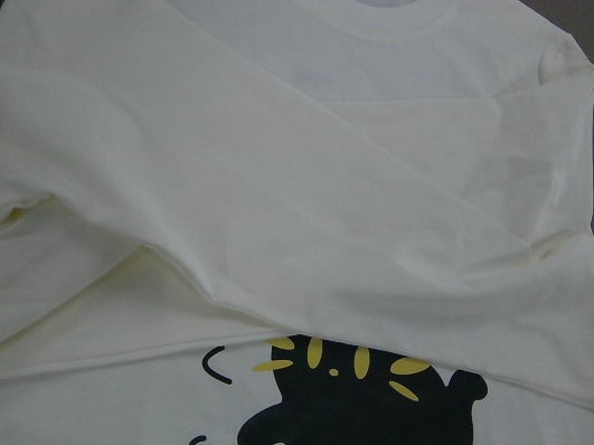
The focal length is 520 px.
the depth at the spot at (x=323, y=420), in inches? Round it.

11

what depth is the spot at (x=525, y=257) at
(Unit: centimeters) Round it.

37

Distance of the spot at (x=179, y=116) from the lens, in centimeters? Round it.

29

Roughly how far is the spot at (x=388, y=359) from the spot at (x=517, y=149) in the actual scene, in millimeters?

198

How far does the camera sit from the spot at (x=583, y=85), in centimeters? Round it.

45

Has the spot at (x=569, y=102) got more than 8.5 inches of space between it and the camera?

yep

